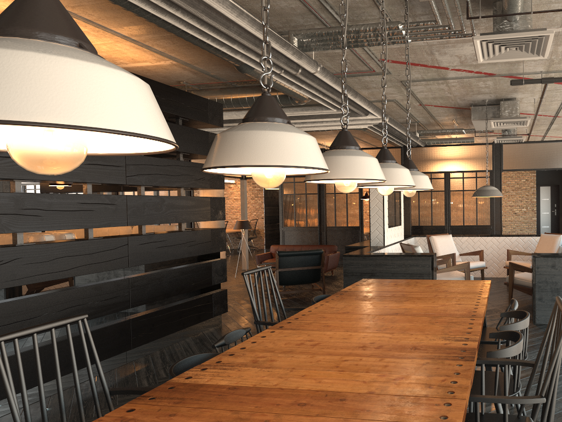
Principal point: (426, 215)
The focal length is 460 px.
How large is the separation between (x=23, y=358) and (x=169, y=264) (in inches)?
64.1

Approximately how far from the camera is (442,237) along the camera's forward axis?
8.27 meters

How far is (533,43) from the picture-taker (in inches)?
143

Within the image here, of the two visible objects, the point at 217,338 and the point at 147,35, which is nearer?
the point at 147,35

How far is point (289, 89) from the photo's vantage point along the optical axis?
5.15 meters

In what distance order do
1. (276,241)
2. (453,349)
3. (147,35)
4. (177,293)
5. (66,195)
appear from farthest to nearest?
(276,241), (177,293), (147,35), (66,195), (453,349)

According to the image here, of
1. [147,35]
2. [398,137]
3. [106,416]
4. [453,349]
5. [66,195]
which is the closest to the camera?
[106,416]

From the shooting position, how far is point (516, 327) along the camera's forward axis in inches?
110

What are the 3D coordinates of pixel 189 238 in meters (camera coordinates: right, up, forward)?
(-2.63, -0.26, 5.08)

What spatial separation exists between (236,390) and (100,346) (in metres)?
3.18

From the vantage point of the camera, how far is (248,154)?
120 centimetres

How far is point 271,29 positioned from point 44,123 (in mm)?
3187

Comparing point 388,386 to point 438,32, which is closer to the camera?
point 388,386

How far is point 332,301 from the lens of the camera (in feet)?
10.4

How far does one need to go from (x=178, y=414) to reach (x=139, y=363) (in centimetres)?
348

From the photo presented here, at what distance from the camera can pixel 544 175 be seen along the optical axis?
654 inches

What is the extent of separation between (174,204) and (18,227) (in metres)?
1.60

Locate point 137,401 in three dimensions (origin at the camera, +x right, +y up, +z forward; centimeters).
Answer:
(-99, -64, 157)

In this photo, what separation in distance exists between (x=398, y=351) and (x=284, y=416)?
0.70m

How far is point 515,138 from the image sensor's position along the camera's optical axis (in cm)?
905

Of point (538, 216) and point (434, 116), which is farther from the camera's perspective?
point (538, 216)

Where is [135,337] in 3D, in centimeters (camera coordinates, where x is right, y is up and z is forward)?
(-275, -115, 433)

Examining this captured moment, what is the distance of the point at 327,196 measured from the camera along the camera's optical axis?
1143cm
